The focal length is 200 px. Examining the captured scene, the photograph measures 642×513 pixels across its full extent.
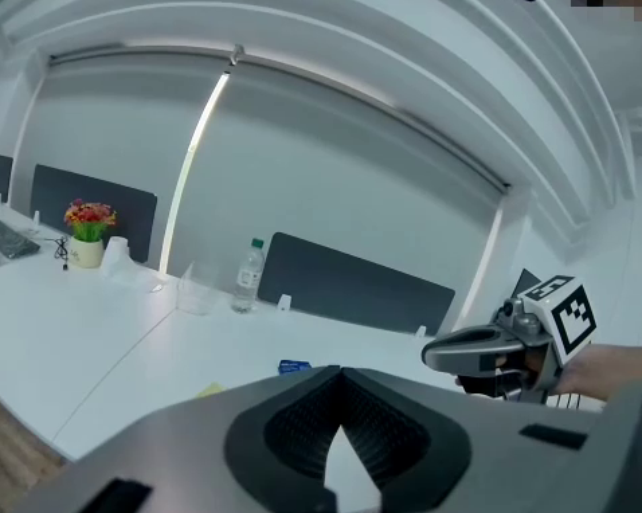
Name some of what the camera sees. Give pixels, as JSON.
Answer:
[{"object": "blue packet", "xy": [294, 365]}]

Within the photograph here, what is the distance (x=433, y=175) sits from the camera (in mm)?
973

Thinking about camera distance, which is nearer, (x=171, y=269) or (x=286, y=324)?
(x=286, y=324)

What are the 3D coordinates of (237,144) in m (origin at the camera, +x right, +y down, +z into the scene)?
(-0.384, -0.509, 0.841)

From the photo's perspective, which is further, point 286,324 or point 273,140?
point 273,140

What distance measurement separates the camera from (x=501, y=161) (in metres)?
0.883

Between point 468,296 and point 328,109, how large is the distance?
4.490 ft

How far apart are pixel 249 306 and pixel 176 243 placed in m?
0.598

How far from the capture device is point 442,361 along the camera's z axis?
17.5cm

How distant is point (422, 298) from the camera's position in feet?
2.483

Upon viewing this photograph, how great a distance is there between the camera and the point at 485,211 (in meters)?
1.051

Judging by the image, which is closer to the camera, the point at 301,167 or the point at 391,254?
the point at 301,167

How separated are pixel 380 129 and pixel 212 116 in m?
0.805

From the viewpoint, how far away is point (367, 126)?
2.947ft

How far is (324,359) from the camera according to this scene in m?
0.470

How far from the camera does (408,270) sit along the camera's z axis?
1027mm

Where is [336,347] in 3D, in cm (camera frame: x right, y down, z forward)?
(4.1, 25.8, 54.2)

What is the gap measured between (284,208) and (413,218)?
25.55 inches
